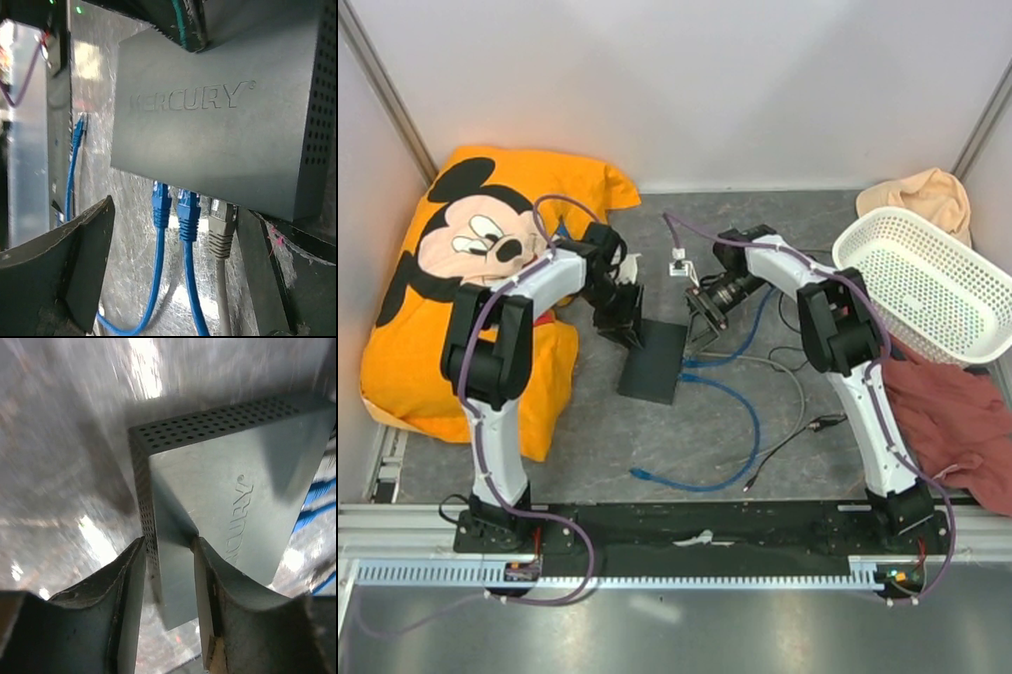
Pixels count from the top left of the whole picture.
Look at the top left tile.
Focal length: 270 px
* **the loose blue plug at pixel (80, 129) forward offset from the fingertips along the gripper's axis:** 6.8 inches.
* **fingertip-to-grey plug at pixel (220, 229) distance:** 1.1 inches.
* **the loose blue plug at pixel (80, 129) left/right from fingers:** Left by 4.6 inches.
